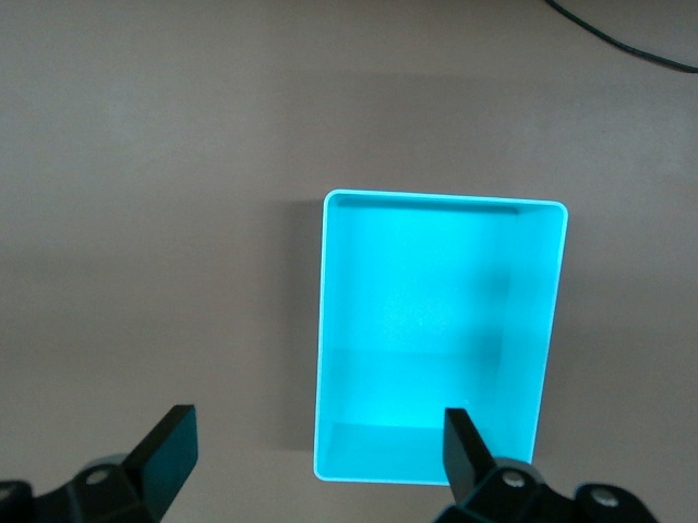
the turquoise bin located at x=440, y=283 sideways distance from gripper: right by 122 millimeters
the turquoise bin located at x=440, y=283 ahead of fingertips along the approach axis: 353 millimeters
